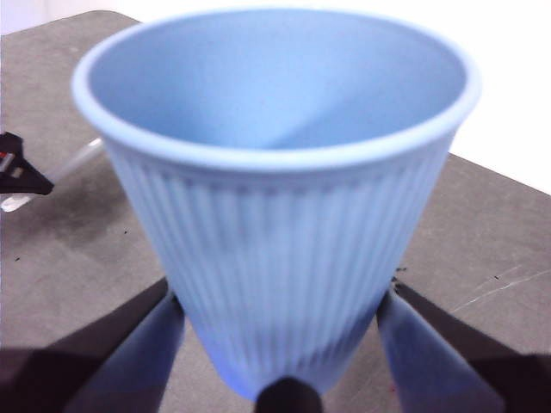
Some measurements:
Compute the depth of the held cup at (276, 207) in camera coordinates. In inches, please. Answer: I'd estimate 2.3 inches.
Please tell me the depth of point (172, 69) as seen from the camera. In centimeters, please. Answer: Estimated at 10.1 centimeters.
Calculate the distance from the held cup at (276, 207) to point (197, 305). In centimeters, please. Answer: The distance is about 4.3 centimeters.
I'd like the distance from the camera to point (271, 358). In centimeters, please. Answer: About 9.8 centimeters from the camera.
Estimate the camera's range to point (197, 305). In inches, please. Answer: 3.5 inches or so.
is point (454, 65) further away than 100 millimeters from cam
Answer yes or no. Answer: No
